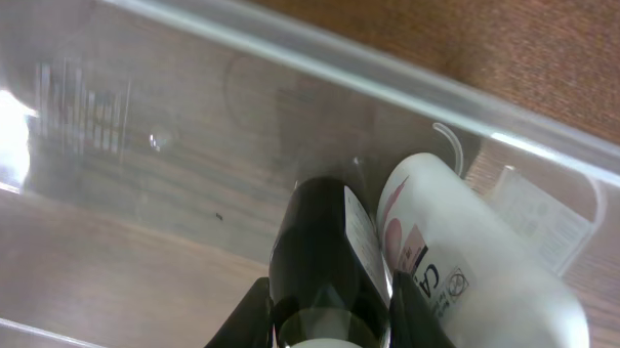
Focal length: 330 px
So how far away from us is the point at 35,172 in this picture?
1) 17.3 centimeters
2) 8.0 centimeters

1) 17.3 centimeters

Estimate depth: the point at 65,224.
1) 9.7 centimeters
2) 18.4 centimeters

2) 18.4 centimeters

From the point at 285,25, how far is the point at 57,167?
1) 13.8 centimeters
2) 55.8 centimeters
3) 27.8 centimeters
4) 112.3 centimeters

1) 13.8 centimeters

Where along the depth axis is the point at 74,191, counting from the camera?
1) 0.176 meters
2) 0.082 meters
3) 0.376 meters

1) 0.176 meters

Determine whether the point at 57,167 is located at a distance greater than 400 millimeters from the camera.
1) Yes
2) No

2) No

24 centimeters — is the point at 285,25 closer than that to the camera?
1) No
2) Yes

2) Yes

